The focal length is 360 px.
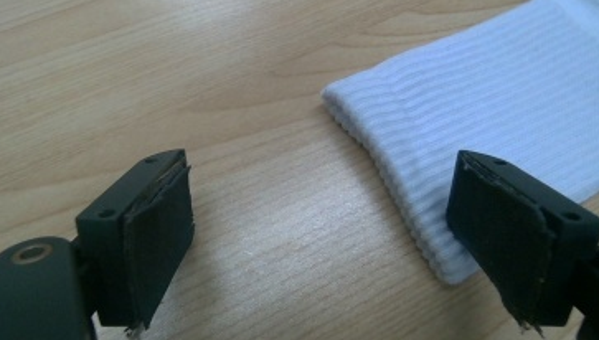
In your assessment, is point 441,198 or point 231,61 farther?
point 231,61

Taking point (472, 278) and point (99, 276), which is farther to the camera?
point (472, 278)

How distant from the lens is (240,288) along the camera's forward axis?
0.099 metres

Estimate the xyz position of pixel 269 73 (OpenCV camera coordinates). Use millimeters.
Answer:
(-11, -34, 129)

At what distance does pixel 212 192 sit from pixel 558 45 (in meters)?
0.138

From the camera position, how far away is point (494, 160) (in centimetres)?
8.5

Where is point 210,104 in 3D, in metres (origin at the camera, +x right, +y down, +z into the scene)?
(-0.030, -0.022, 0.123)

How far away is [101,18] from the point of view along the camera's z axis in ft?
0.449

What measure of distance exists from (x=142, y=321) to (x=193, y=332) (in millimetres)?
28

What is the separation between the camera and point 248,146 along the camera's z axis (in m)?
0.117

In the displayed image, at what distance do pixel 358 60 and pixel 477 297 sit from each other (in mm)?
87

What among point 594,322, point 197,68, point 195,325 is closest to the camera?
point 594,322

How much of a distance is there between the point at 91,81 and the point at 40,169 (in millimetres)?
35

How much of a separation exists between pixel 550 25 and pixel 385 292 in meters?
0.122

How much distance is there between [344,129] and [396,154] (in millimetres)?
24

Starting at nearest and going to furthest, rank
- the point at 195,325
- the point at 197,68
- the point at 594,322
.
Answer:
the point at 594,322, the point at 195,325, the point at 197,68

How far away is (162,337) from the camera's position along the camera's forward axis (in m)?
0.093

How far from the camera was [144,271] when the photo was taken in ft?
0.228

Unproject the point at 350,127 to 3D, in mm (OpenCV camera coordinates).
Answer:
(17, -14, 117)

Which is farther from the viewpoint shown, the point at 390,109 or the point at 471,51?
the point at 471,51

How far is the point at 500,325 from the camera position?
0.096 meters

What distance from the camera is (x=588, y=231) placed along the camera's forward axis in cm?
6.2

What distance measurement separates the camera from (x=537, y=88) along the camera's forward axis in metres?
0.126
